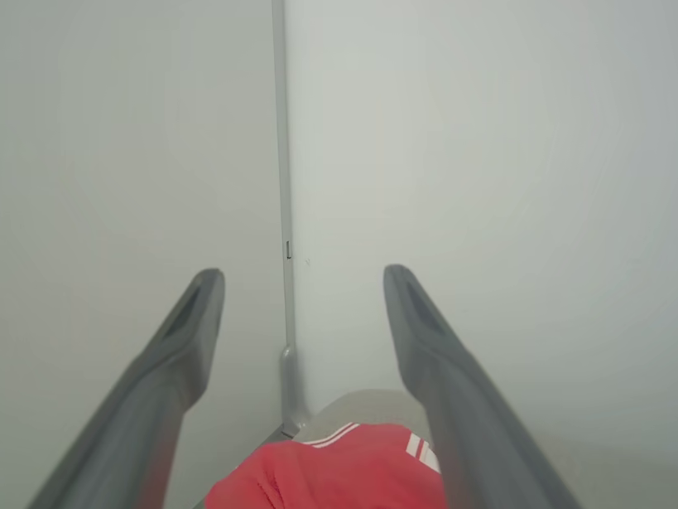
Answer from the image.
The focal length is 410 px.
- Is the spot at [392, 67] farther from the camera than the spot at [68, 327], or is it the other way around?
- the spot at [392, 67]
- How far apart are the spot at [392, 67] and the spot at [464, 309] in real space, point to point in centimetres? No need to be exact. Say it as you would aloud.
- forty-one centimetres
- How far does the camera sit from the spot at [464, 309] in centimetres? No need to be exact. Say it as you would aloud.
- sixty-eight centimetres
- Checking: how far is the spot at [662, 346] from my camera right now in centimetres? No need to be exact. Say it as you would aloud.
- fifty-four centimetres
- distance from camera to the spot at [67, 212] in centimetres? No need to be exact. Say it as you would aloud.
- forty-three centimetres
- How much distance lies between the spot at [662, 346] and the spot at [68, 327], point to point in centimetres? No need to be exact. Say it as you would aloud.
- seventy-five centimetres
